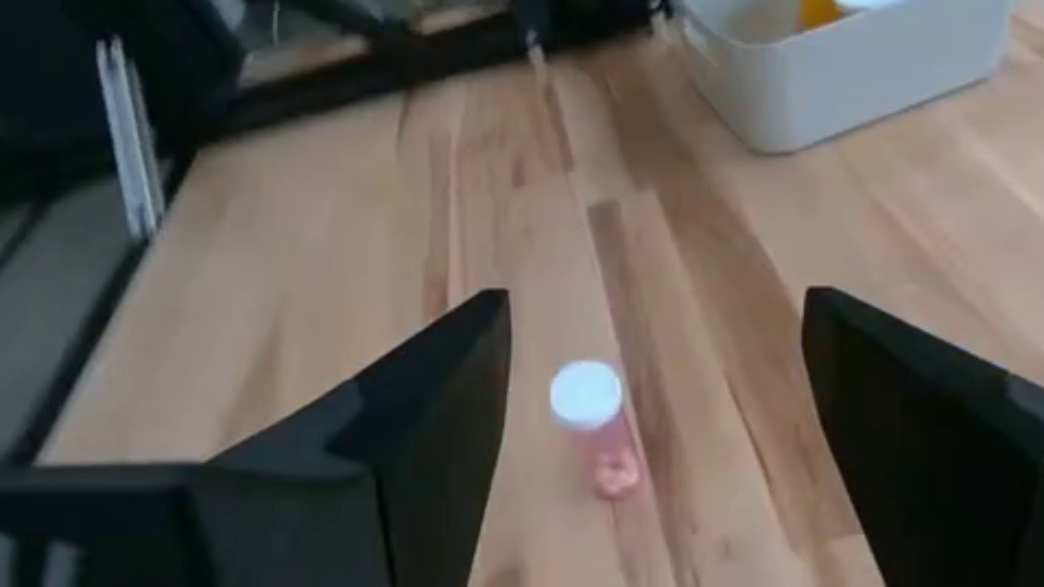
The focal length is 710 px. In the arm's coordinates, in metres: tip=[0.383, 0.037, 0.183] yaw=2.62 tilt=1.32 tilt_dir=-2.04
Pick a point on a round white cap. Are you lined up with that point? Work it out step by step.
Round white cap: at (588, 389)
Spot straight below the gripper: below the image
Offset right in the image ≈ -0.044 m
Offset up in the image ≈ 0.091 m
Image right, in the arm's axes = (cos(yaw), sin(yaw)) = (cos(2.62), sin(2.62)) = (-0.867, 0.498)
Image up, in the arm's axes = (-sin(yaw), cos(yaw)) = (-0.498, -0.867)
Move = offset right × image right + offset up × image up = -0.044 × (-0.867, 0.498) + 0.091 × (-0.498, -0.867) = (-0.007, -0.101) m
Target = tip + move = (0.383, 0.037) + (-0.007, -0.101) = (0.376, -0.064) m
Distance to move = √((-0.007)² + (-0.101)²) = 0.101 m
Lined up (within 0.02 m)? 0.101 ≥ 0.02, so no
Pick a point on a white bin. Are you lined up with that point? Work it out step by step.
White bin: at (796, 86)
Spot straight below the gripper: below the image
Offset right in the image ≈ 0.073 m
Offset up in the image ≈ 0.281 m
Image right, in the arm's axes = (cos(yaw), sin(yaw)) = (cos(2.62), sin(2.62)) = (-0.867, 0.498)
Image up, in the arm's axes = (-sin(yaw), cos(yaw)) = (-0.498, -0.867)
Move = offset right × image right + offset up × image up = 0.073 × (-0.867, 0.498) + 0.281 × (-0.498, -0.867) = (-0.203, -0.207) m
Target = tip + move = (0.383, 0.037) + (-0.203, -0.207) = (0.180, -0.170) m
Distance to move = √((-0.203)² + (-0.207)²) = 0.290 m
Lined up (within 0.02 m)? 0.290 ≥ 0.02, so no
